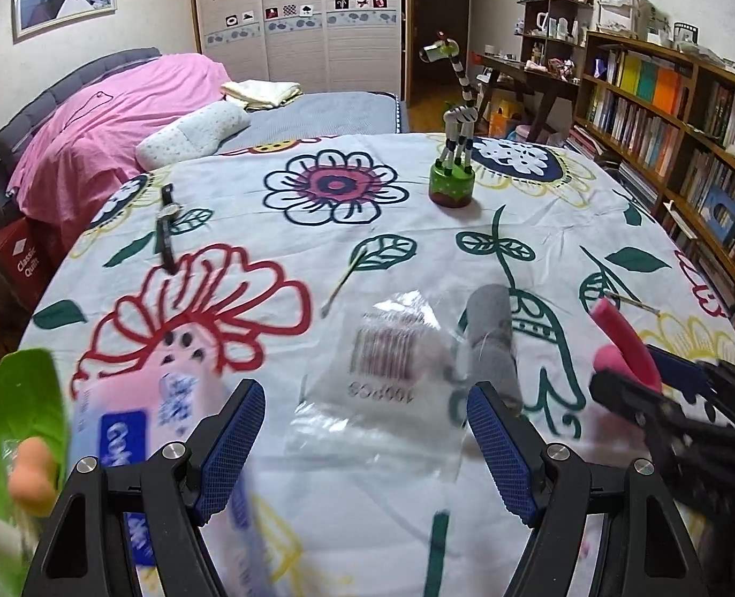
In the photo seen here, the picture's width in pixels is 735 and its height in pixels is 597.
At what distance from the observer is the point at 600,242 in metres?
0.276

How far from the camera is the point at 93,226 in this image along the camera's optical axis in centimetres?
31.6

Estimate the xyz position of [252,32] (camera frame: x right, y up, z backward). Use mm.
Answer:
(-1233, 2857, -2528)

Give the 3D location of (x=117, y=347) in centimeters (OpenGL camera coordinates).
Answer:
(-19.0, -3.7, -19.6)

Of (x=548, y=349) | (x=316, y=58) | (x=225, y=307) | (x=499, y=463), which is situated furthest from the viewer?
(x=316, y=58)

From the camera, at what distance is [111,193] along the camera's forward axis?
0.934 metres

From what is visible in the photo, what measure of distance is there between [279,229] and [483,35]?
4.641 meters

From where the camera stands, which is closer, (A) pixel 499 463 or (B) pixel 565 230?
(A) pixel 499 463

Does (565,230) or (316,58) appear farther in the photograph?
(316,58)

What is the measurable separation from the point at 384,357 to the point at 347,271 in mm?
92

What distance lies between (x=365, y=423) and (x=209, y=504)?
0.114 metres

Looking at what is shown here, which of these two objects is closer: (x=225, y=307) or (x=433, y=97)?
(x=225, y=307)

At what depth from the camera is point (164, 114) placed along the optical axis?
1.200 meters

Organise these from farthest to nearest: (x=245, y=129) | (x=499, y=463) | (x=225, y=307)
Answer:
1. (x=245, y=129)
2. (x=225, y=307)
3. (x=499, y=463)

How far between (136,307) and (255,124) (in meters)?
1.731

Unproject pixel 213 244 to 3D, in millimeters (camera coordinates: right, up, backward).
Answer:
(-137, 48, -269)

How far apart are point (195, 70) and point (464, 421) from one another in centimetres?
247.8

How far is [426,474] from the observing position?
0.494ft

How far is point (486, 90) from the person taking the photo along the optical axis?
223.0 cm

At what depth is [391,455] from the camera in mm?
158

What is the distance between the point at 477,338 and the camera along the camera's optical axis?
0.184 m

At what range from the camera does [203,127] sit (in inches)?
49.78

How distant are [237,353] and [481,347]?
14.8 centimetres
